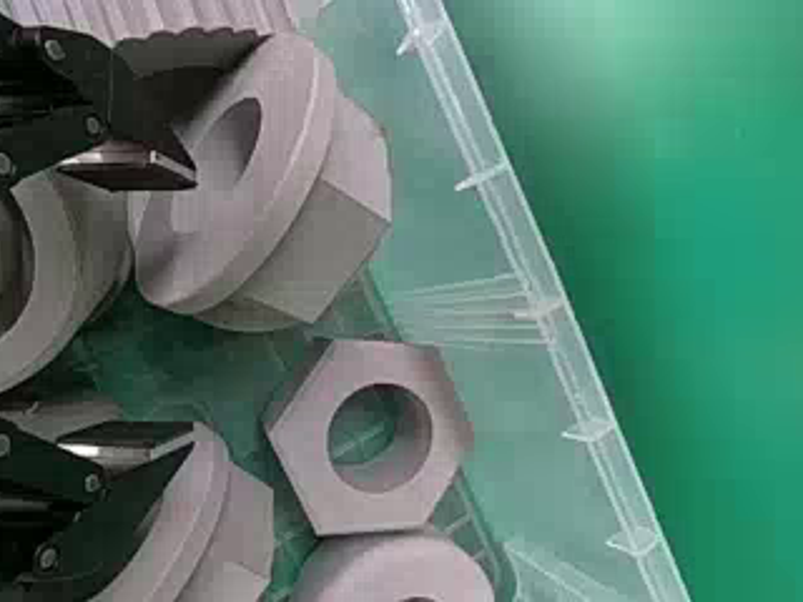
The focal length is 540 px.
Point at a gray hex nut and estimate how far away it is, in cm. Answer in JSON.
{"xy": [377, 495], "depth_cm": 24.4}
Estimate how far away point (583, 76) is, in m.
0.370
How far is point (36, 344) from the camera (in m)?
0.151
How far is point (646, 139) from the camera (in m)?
0.385
